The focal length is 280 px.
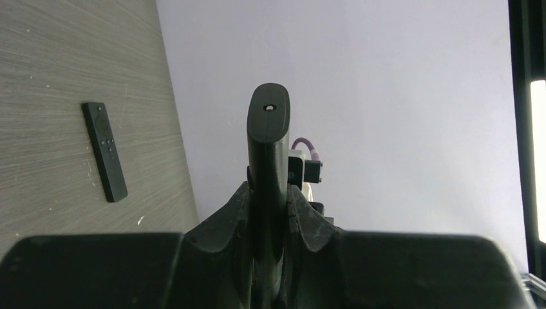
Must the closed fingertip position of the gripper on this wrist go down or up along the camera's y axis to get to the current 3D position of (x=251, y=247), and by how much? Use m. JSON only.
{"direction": "down", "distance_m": 0.018}

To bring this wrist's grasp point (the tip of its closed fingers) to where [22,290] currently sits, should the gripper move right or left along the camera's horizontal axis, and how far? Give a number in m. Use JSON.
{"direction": "left", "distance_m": 0.024}

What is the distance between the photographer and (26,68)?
0.316 m

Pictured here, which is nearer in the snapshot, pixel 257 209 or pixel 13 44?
pixel 257 209

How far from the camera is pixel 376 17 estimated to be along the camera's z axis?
75.2 cm

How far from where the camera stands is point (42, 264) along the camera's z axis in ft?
0.105

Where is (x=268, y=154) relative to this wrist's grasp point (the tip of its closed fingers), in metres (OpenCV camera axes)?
(0.002, -0.018, -0.057)

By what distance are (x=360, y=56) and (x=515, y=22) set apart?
42.8cm

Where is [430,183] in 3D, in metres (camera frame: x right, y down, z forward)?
(0.453, 0.082, 0.795)

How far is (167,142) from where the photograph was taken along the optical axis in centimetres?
66.4

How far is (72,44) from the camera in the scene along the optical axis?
0.395 m

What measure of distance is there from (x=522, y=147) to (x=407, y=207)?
1.172 ft

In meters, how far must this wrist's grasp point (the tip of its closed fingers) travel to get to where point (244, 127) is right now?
0.650

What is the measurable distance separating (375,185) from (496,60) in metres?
0.477

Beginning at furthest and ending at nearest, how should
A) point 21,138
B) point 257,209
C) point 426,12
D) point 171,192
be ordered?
point 426,12 > point 171,192 > point 21,138 > point 257,209

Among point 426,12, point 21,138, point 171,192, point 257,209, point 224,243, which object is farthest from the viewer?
point 426,12

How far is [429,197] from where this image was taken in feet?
2.620

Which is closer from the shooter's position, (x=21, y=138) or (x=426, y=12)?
(x=21, y=138)

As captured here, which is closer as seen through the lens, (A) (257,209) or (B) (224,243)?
(B) (224,243)

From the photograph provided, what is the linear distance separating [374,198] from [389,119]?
0.230 m

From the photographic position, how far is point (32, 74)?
1.056ft

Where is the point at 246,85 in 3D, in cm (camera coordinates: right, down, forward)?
(-7.3, -19.5, 77.7)

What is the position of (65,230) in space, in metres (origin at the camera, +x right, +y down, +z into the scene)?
(-0.251, 0.092, 0.333)

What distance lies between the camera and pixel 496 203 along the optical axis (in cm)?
79.6

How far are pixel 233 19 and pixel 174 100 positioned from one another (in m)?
0.274

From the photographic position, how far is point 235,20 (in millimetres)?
762

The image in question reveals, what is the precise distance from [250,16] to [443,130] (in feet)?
2.056
